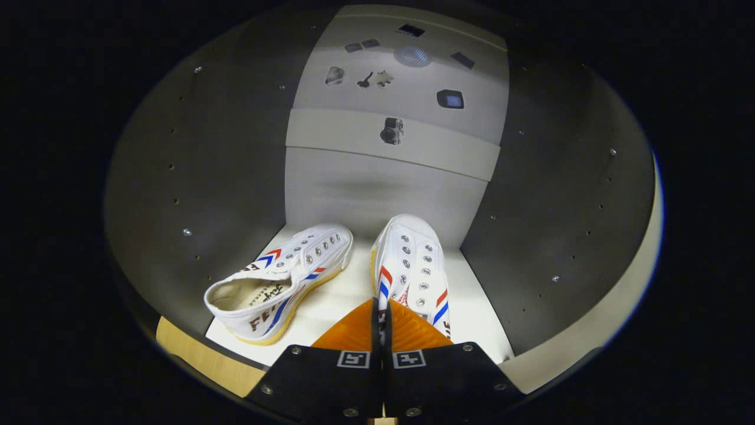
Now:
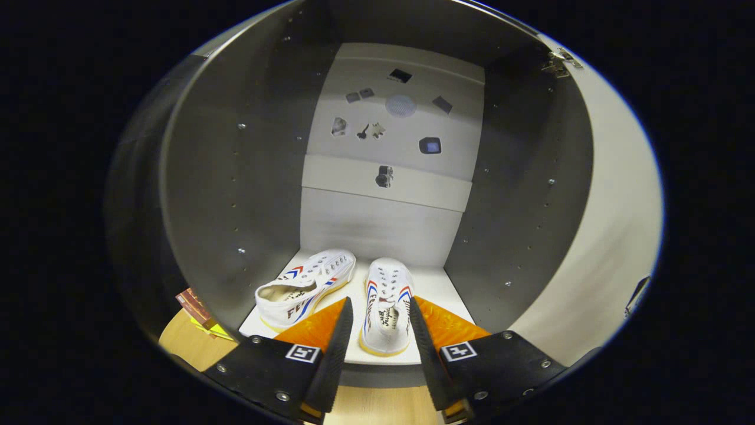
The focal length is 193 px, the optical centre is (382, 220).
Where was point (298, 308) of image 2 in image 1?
[267, 316]
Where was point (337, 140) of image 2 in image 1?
[332, 89]
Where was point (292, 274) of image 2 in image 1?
[266, 261]
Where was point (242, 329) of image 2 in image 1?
[209, 336]
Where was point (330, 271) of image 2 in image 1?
[313, 258]
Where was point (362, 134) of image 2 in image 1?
[364, 83]
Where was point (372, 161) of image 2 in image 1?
[376, 112]
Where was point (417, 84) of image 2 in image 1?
[432, 39]
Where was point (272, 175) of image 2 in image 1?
[241, 129]
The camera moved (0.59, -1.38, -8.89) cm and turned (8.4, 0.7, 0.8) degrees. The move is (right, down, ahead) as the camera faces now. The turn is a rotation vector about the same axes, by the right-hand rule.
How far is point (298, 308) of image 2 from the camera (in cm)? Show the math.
In image 1: (267, 316)
Lens distortion: too large to triangulate
Estimated depth ≈ 19.5 cm
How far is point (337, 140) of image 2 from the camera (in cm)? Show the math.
In image 1: (332, 89)
Lens distortion: too large to triangulate
Estimated depth ≈ 35.0 cm
